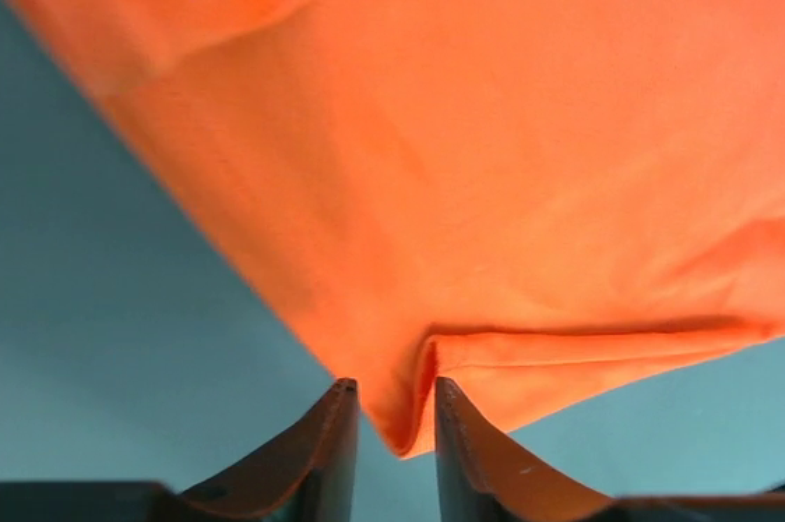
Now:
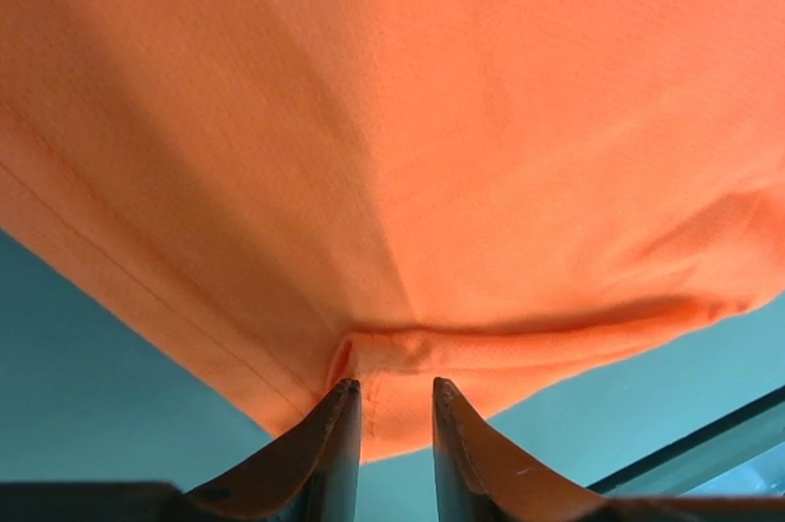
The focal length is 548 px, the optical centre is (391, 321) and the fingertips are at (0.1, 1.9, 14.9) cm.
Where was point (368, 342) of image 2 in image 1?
[448, 341]
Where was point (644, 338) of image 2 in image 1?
[695, 348]
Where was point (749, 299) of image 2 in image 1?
out of view
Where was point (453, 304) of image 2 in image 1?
[514, 311]
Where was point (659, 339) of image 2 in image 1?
[712, 350]
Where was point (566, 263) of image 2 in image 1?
[608, 279]
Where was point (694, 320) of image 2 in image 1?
[746, 335]
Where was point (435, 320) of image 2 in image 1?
[501, 323]
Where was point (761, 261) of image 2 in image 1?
out of view
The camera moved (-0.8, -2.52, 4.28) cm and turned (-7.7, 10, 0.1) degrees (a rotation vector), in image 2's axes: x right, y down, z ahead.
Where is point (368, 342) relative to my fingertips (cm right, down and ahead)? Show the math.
Match in image 1: (448, 341)
Lens distortion: small
Without the rotation = (448, 341) rotated by (7.7, -10, -0.1) degrees = (352, 267)
Disparity in y = 267 - 342 = -75 px
Pixels from centre = 267 - 321 = -54 px
Depth = (focal length × move down - pixels from centre × move ahead) / disparity = (548 × (-2.52) - (-54) × 4.28) / (-75) = (-1380.96 - (-231.12)) / (-75) = -1149.84 / (-75) = 15.3 cm
Right of the camera = (x - centre x) × depth / focal length = (368 - 391) × 15.3 / 548 = -0.6 cm
Down from the camera = (y - centre y) × depth / focal length = (342 - 321) × 15.3 / 548 = 0.6 cm
From the fingertips = (right, down, depth) - fingertips = (-0.6, 0.6, 15.3) - (0.1, 1.9, 14.9) = (-0.7, -1.3, 0.4) cm
Would the fingertips close on that exact spot? maybe
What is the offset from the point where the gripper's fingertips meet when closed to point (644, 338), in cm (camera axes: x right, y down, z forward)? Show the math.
Match in image 1: (695, 348)
Lens distortion: small
Without the rotation = (695, 348) rotated by (7.7, -10, -0.1) degrees = (580, 274)
Disparity in x = 580 - 644 = -64 px
Pixels from centre = 580 - 391 = 189 px
Depth = (focal length × move right - pixels from centre × move ahead) / disparity = (548 × (-0.8) - 189 × 4.28) / (-64) = (-438.4 - 808.92) / (-64) = -1247.32 / (-64) = 19.5 cm
Right of the camera = (x - centre x) × depth / focal length = (644 - 391) × 19.5 / 548 = 9.0 cm
Down from the camera = (y - centre y) × depth / focal length = (338 - 321) × 19.5 / 548 = 0.6 cm
From the fingertips = (right, down, depth) - fingertips = (9.0, 0.6, 19.5) - (0.1, 1.9, 14.9) = (8.9, -1.3, 4.6) cm
Would the fingertips close on that exact spot? no
